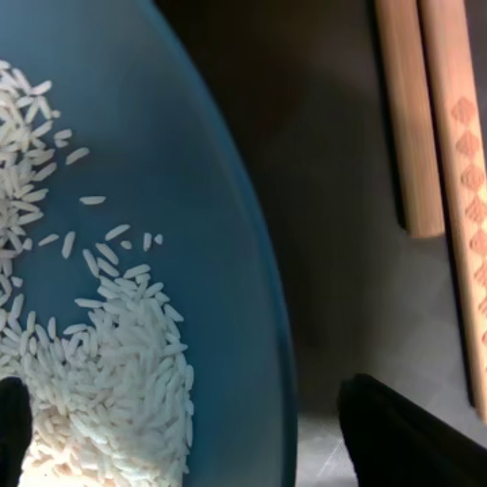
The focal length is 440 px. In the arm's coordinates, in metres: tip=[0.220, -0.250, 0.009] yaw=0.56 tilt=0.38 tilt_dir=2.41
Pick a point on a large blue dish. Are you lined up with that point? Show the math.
Large blue dish: at (99, 46)
Going straight down, the gripper lands at: (178, 395)
Gap right in the picture: about -0.015 m
Gap up in the picture: about 0.073 m
Picture right, in the arm's axes = (cos(yaw), sin(yaw)) = (cos(0.56), sin(0.56)) = (0.847, 0.531)
Picture up, in the arm's axes = (-sin(yaw), cos(yaw)) = (-0.531, 0.847)
Move = gap right * picture right + gap up * picture up = -0.015 * (0.847, 0.531) + 0.073 * (-0.531, 0.847) = (-0.051, 0.054) m
New position = tip + move = (0.220, -0.250) + (-0.051, 0.054) = (0.169, -0.196) m
Distance to move = sqrt((-0.051)^2 + 0.054^2) = 0.074 m
Lined up (within 0.02 m)? 0.074 >= 0.02, so no
